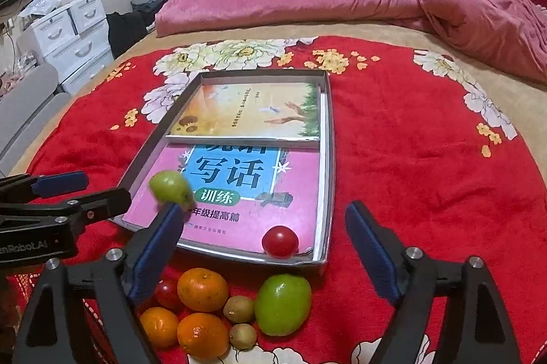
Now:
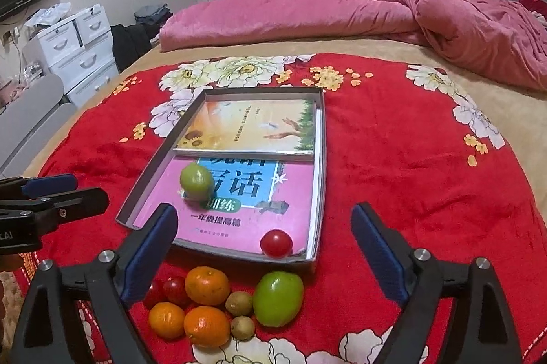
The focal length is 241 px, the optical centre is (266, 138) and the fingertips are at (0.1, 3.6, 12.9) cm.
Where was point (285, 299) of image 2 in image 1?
[290, 306]
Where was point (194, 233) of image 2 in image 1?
[188, 229]
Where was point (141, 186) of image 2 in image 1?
[131, 177]
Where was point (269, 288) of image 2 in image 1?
[272, 293]
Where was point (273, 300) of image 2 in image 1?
[277, 307]
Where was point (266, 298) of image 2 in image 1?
[270, 304]
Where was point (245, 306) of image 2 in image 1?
[246, 313]
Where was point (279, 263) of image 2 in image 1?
[284, 265]
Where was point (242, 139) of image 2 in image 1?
[241, 124]
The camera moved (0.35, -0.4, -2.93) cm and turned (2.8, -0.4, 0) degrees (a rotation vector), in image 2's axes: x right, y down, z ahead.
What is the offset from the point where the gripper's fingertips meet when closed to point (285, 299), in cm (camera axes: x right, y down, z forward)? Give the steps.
Match in image 1: (290, 306)
Lens distortion: too large to triangulate
Depth by eye: about 16.5 cm
Right of the camera: about 1.6 cm
Down from the camera: about 13.2 cm
Offset = (right, down, depth) - fingertips = (1.6, 13.2, 16.5) - (0.1, 3.6, 12.9) = (1.5, 9.6, 3.6) cm
Would the fingertips close on that exact spot? no
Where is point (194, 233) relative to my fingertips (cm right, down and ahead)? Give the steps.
Match in image 1: (188, 229)
Lens distortion: too large to triangulate
Depth by eye: about 24.7 cm
Right of the camera: about -8.0 cm
Down from the camera: about 10.7 cm
Offset = (right, down, depth) - fingertips = (-8.0, 10.7, 24.7) - (0.1, 3.6, 12.9) = (-8.1, 7.1, 11.8) cm
Would the fingertips close on that exact spot? no
